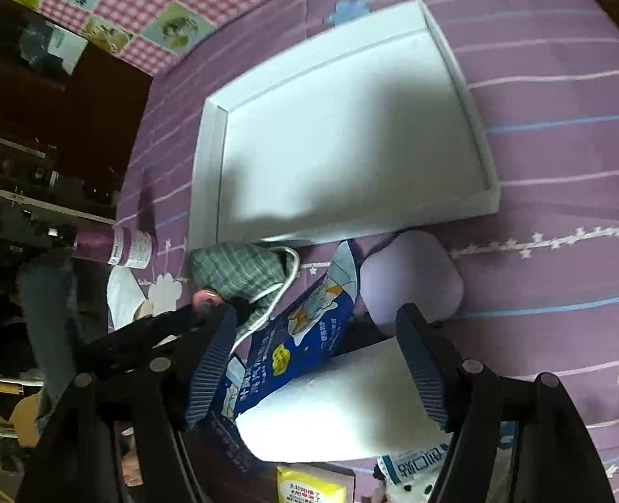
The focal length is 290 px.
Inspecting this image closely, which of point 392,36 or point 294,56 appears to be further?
point 294,56

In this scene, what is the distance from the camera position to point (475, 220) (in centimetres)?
16.7

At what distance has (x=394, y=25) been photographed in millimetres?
196

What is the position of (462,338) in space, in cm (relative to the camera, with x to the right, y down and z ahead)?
(9.9, 5.8, 16.1)

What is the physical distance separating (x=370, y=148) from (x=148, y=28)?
1.701ft

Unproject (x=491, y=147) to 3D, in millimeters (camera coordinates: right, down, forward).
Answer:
(129, -71, 163)

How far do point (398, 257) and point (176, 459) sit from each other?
0.162m

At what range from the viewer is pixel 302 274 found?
235 millimetres

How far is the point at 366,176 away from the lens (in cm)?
21.5

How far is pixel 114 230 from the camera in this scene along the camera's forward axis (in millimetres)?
326

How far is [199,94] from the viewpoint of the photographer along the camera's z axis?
394 mm

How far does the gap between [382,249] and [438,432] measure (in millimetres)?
120

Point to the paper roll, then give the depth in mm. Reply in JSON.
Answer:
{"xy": [341, 409], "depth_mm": 139}

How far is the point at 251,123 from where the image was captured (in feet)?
0.983

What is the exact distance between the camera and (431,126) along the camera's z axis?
18.8cm

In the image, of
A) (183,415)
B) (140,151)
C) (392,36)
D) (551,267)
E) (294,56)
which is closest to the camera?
(183,415)

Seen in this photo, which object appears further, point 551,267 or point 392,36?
point 392,36

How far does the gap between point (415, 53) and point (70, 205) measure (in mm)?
2502
